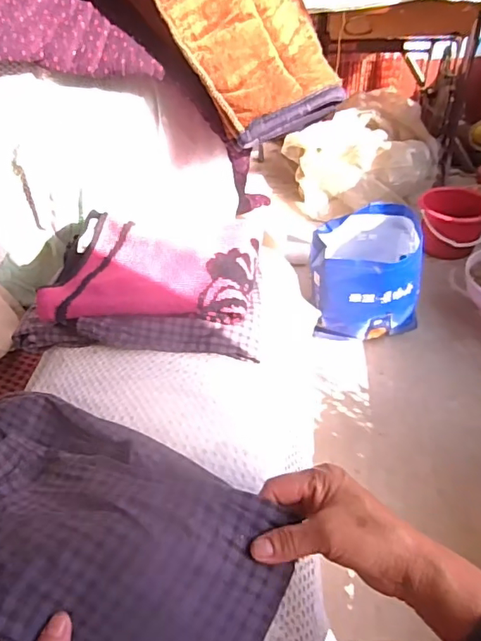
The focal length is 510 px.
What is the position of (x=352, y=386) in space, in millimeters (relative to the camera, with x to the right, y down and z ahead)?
(275, 165, 1341)

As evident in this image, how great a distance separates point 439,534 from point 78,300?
3.044 ft

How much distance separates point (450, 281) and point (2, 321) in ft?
4.76

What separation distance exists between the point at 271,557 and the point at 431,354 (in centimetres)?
117.6

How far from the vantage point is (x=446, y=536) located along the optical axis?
1125 millimetres

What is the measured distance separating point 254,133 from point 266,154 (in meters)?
1.94

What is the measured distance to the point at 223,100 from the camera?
0.60 meters

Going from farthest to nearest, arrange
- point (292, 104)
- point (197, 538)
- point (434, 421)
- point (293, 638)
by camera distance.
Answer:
point (434, 421)
point (292, 104)
point (293, 638)
point (197, 538)

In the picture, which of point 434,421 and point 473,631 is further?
point 434,421

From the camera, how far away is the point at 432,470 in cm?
115.7

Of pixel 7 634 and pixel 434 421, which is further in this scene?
pixel 434 421

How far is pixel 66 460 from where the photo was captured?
0.43 meters

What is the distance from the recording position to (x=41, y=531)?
35.3 cm

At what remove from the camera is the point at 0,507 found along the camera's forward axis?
38.3 cm

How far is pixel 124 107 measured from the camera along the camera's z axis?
68.9 centimetres

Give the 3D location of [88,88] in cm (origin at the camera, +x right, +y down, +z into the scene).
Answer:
(-21.6, -32.7, 67.5)

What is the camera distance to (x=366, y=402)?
131.3 centimetres

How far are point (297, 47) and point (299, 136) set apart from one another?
5.315 feet

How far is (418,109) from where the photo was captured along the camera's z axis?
2.05m

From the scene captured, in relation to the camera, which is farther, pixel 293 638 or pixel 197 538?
pixel 293 638

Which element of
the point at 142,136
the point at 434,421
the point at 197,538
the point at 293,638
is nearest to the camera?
the point at 197,538

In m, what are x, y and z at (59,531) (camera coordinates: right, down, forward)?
(-0.131, 0.151, 0.356)

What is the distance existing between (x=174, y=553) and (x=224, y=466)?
139mm
